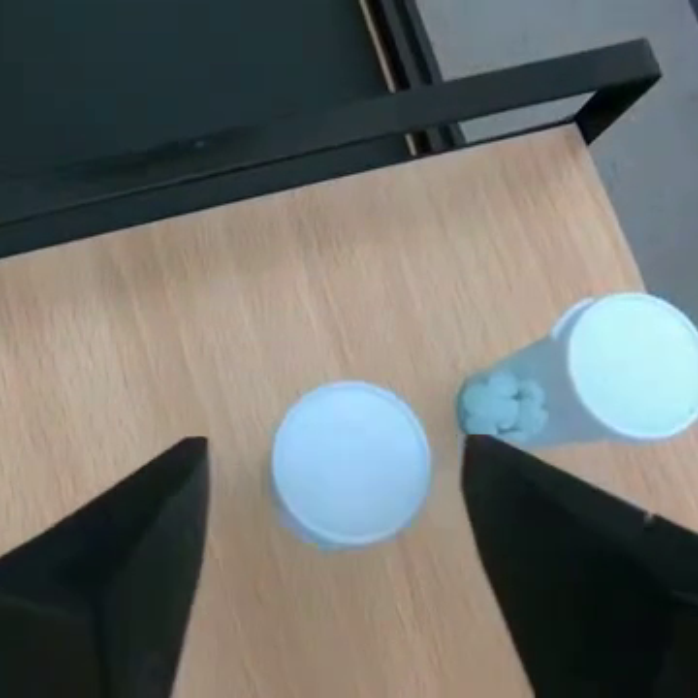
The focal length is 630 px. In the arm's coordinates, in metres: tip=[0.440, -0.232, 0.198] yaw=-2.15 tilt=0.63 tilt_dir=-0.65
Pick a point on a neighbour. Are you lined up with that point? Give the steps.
Neighbour: pixel (615, 369)
Spot straight below the gripper: (335, 458)
Gap right in the image ≈ 0.049 m
Gap up in the image ≈ 0.014 m
Image right, in the arm's axes = (cos(yaw), sin(yaw)) = (cos(-2.15), sin(-2.15)) = (-0.547, -0.837)
Image up, in the arm's axes = (-sin(yaw), cos(yaw)) = (0.837, -0.547)
Move = gap right * image right + gap up * image up = 0.049 * (-0.547, -0.837) + 0.014 * (0.837, -0.547) = (-0.015, -0.049) m
Goal = tip + move = (0.440, -0.232) + (-0.015, -0.049) = (0.425, -0.281) m
Distance to move = sqrt((-0.015)^2 + (-0.049)^2) = 0.051 m
Lined up (within 0.02 m)? 0.051 >= 0.02, so no
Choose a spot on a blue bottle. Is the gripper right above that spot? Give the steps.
Blue bottle: pixel (351, 462)
Spot straight below the gripper: (335, 458)
Gap right in the image ≈ 0.002 m
Gap up in the image ≈ -0.003 m
Image right, in the arm's axes = (cos(yaw), sin(yaw)) = (cos(-2.15), sin(-2.15)) = (-0.547, -0.837)
Image up, in the arm's axes = (-sin(yaw), cos(yaw)) = (0.837, -0.547)
Move = gap right * image right + gap up * image up = 0.002 * (-0.547, -0.837) + (-0.003) * (0.837, -0.547) = (-0.004, 0.000) m
Goal = tip + move = (0.440, -0.232) + (-0.004, 0.000) = (0.436, -0.232) m
Distance to move = sqrt((-0.004)^2 + 0.000^2) = 0.004 m
Lined up (within 0.02 m)? 0.004 < 0.02, so yes
